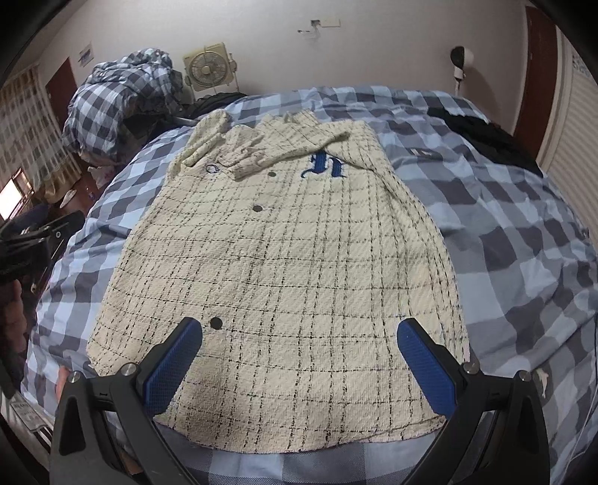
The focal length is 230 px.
depth reading for point 130,147 (inches): 41.2
dist point 388,82 to point 344,339 (inches): 82.0
point 135,202 range from camera (inches): 17.1
point 156,174 distance from lens (inches): 19.9
